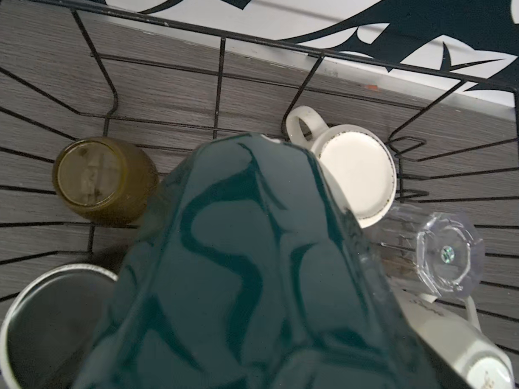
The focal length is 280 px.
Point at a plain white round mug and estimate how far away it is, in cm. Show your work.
Location: (350, 153)
Edge pixels: (307, 106), (390, 206)
Span in the image = √((390 − 307)² + (206 − 106)²) = 130 px
Actual span ≈ 10.7 cm
Depth = focal length × actual span ÷ span in the image = 280 × 10.7 ÷ 130 = 23.0 cm
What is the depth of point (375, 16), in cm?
32.1
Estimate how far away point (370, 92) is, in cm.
38.4
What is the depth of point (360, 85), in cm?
38.3
